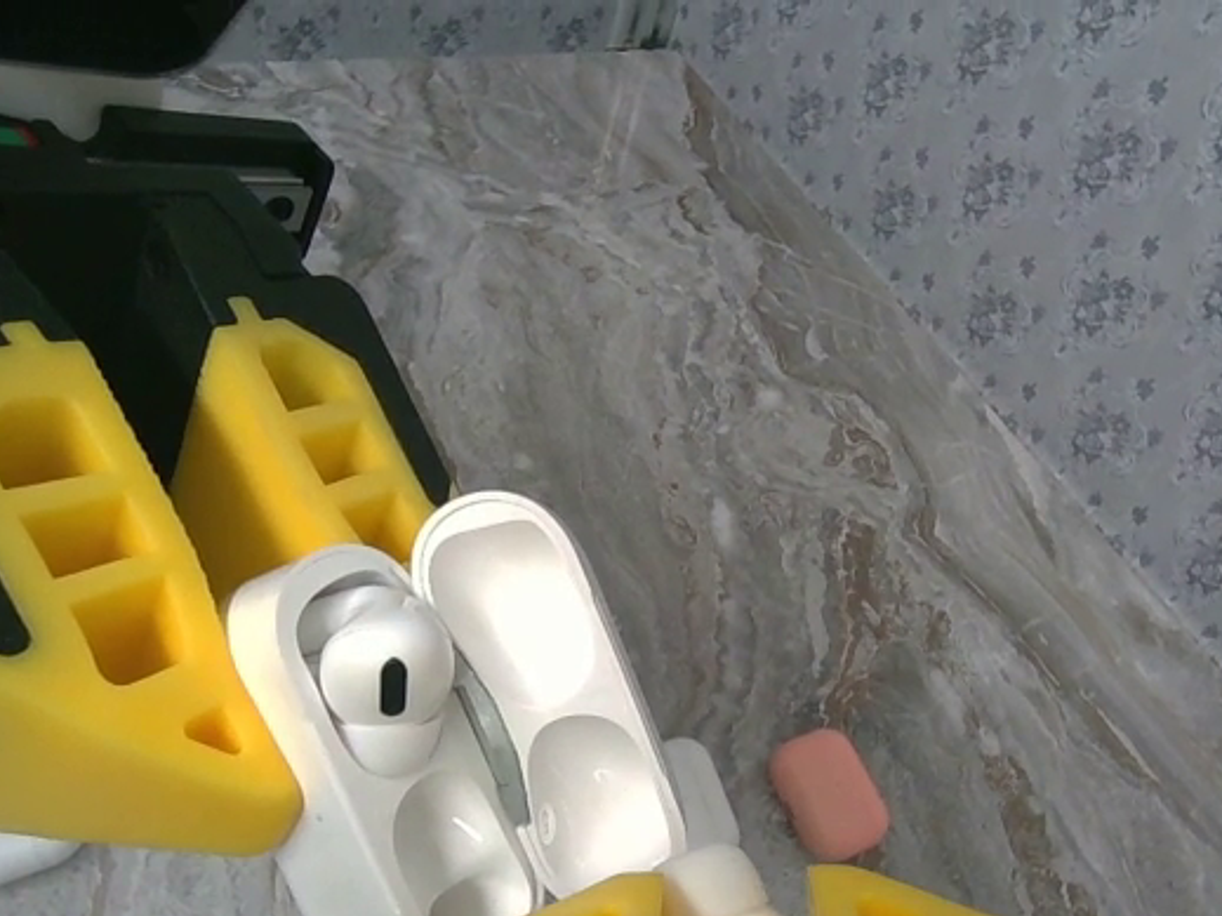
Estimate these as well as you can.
[INFO] the small white earbud @ x=387, y=660 physical width: 14mm
[INFO] physical length of the small white earbud @ x=387, y=660: 20mm
[INFO] the white charging case @ x=408, y=865 depth (from camera): 100mm
